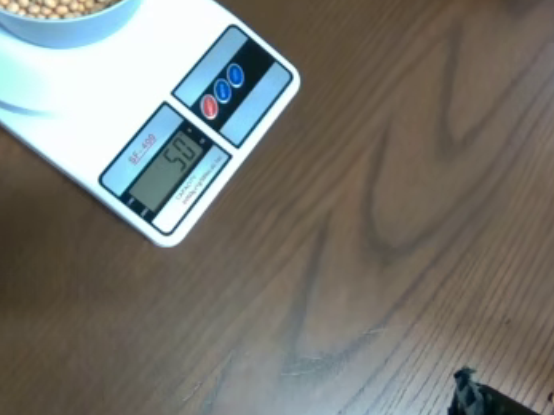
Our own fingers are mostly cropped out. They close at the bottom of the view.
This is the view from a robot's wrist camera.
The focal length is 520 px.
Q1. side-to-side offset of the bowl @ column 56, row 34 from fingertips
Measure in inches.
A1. Left: 3.2 in.

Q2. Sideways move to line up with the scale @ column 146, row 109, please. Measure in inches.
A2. Left: 1.5 in.

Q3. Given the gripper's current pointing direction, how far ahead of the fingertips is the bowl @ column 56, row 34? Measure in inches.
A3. 9.0 in.

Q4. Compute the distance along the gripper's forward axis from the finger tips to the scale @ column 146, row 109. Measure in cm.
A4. 25.4 cm.

